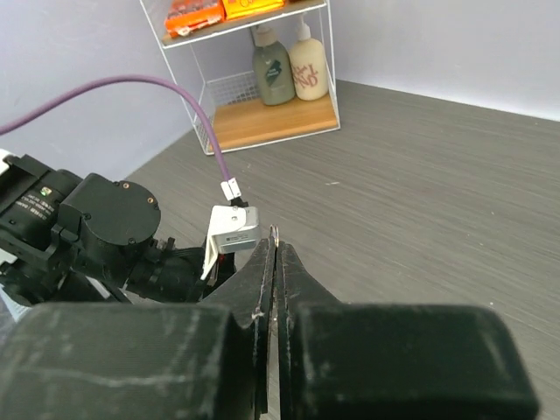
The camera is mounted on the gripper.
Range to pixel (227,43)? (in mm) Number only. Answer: 912
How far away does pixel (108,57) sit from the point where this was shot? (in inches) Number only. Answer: 28.4
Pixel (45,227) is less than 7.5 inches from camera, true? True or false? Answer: false
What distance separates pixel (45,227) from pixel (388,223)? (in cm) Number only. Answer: 43.9
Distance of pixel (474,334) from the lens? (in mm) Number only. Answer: 33
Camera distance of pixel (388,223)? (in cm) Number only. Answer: 53.0
